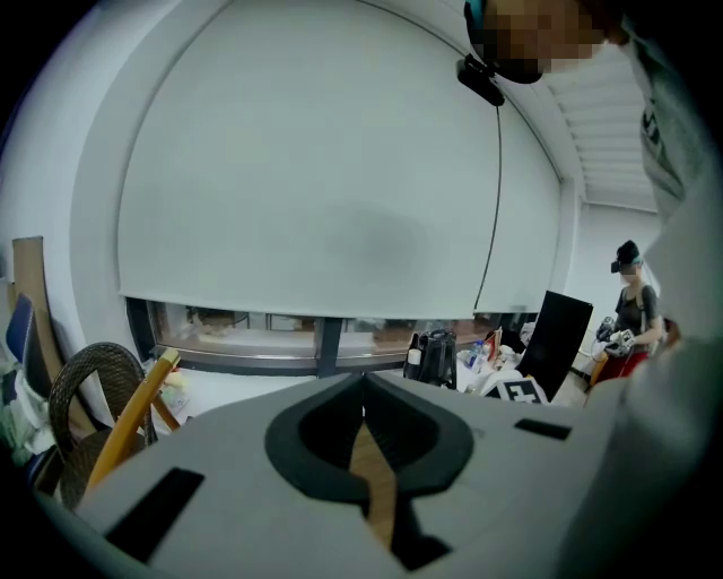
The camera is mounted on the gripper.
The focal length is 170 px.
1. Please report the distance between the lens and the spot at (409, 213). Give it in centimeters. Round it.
63 centimeters
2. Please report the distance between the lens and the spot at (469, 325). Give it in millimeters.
1461 millimeters
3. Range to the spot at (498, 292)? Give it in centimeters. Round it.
102 centimeters
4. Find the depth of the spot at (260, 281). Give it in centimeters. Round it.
51 centimeters
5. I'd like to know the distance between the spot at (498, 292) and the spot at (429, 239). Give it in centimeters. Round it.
79 centimeters
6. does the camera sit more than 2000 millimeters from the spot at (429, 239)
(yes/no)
no
